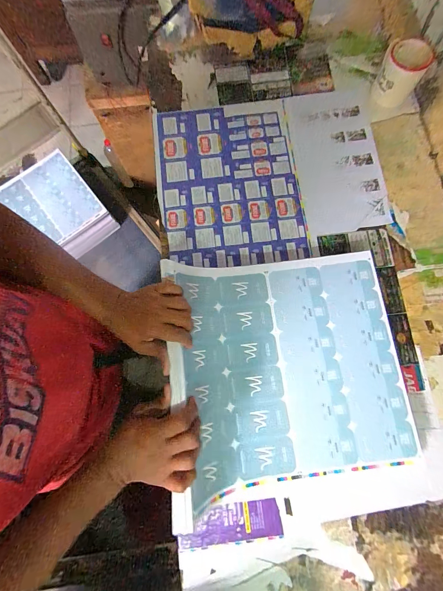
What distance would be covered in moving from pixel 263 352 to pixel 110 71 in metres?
1.028

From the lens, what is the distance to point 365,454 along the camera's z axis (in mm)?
431

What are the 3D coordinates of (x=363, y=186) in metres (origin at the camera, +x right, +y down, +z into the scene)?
(0.307, -0.238, 0.560)

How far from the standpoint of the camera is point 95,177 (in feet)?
4.351

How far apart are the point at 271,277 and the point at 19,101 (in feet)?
7.442

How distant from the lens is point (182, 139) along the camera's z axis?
595 mm

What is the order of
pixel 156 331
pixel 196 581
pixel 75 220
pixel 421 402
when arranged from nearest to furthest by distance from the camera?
pixel 156 331
pixel 196 581
pixel 421 402
pixel 75 220

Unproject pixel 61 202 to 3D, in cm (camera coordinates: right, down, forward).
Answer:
(-66.0, -38.5, 105.4)

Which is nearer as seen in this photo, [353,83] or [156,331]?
[156,331]

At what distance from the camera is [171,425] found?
1.129ft

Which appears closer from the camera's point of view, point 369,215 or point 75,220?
point 369,215

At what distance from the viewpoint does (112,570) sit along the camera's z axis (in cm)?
53.6

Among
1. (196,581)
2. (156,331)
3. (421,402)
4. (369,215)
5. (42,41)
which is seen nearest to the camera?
(156,331)

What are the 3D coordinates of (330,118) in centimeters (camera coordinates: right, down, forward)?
(25.1, -40.9, 59.0)

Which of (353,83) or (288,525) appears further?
(353,83)

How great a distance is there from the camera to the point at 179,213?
56.0cm

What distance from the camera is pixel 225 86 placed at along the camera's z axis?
2.047ft

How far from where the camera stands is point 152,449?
0.332 m

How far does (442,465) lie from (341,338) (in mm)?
281

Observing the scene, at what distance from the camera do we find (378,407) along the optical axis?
447 mm

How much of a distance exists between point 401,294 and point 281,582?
54.1cm

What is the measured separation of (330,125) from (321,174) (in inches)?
4.88

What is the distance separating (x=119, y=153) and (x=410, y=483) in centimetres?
148.4
